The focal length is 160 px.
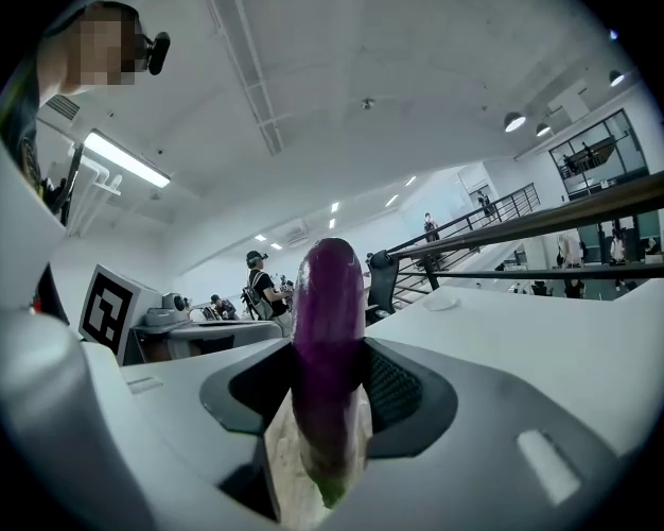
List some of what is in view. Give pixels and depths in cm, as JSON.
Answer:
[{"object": "eggplant", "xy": [329, 333], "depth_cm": 9.5}, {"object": "plate", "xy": [442, 304], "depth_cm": 64.4}]

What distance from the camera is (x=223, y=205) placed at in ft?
7.946

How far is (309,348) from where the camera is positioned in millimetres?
94

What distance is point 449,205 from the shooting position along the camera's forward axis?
16.065 feet

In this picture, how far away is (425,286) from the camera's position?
290.7cm

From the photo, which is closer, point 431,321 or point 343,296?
point 343,296

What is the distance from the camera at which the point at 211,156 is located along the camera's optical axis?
6.043ft

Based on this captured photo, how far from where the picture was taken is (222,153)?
6.255 feet

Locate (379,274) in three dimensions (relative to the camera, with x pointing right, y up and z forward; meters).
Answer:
(0.517, -0.100, 1.715)

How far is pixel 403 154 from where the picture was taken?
2.621 meters

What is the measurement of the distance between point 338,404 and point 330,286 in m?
0.083

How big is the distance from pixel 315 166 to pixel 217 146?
1.612 meters

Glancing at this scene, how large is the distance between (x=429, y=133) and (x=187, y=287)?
608.3cm

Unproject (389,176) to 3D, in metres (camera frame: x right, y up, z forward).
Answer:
(1.089, 1.663, 2.682)

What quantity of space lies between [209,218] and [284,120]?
6.884 ft

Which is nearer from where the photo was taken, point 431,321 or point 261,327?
point 261,327

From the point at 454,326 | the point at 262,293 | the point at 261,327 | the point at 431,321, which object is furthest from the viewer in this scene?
the point at 262,293

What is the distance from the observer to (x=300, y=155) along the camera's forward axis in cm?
245.9
